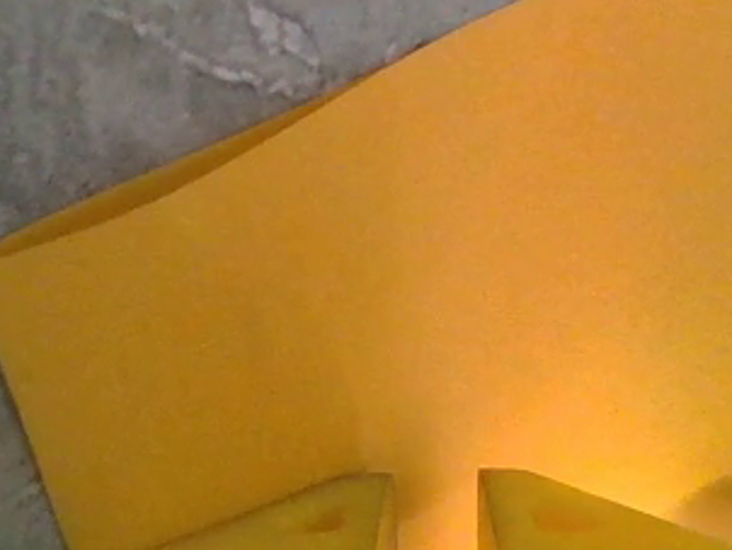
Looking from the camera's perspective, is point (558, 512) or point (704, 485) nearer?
point (558, 512)

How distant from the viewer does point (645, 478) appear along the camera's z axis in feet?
0.36

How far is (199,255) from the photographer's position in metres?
0.07

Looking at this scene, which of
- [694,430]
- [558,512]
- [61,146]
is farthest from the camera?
[694,430]

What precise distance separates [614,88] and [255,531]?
0.05 m

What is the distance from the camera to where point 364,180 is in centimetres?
7.8

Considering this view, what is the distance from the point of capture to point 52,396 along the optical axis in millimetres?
67

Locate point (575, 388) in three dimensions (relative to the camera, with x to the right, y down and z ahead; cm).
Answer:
(2.2, 1.2, 10.0)

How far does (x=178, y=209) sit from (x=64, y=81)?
0.51 inches

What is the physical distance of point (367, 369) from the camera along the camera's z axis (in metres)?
0.08

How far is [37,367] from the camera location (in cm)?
6.6

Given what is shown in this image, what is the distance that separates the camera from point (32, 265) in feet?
0.20

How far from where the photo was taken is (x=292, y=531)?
79mm

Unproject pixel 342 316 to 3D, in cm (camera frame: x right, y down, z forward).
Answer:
(-0.2, 0.3, 8.1)

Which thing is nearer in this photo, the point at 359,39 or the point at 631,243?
the point at 359,39

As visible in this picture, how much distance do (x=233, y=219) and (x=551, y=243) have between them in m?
0.04

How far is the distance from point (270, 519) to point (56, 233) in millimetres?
32
